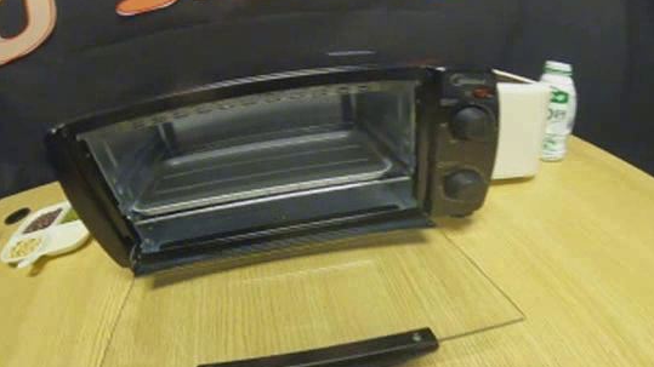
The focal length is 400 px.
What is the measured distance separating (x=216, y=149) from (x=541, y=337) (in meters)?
0.461

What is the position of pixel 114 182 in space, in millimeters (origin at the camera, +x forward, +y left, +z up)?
(321, 188, 10)

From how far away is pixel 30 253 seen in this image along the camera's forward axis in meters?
0.406

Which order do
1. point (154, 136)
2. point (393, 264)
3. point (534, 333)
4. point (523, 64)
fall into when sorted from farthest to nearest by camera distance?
1. point (523, 64)
2. point (154, 136)
3. point (393, 264)
4. point (534, 333)

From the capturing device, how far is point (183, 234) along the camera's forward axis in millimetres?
362

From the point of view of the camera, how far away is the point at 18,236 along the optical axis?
457 millimetres

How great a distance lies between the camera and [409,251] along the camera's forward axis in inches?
14.51

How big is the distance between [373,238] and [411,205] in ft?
0.181

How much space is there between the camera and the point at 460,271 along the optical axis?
0.333 metres

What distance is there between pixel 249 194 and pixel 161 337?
0.539 feet

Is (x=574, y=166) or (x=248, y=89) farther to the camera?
(x=574, y=166)

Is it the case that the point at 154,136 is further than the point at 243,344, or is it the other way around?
the point at 154,136

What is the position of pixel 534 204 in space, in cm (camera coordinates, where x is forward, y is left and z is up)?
(44.8, -25.6, -1.8)

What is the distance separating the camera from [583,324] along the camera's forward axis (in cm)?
25.4

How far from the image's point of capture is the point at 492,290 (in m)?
0.307

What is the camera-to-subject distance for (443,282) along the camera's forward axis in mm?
322

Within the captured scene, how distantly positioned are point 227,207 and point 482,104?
24.6 centimetres

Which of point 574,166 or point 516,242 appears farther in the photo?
point 574,166

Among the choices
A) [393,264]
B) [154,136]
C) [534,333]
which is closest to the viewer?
[534,333]

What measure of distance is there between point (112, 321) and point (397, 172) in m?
0.315

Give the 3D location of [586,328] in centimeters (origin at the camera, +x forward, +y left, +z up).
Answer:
(24.8, -21.0, -12.1)

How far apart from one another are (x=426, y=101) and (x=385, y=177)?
0.096 metres

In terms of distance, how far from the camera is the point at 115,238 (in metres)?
0.321
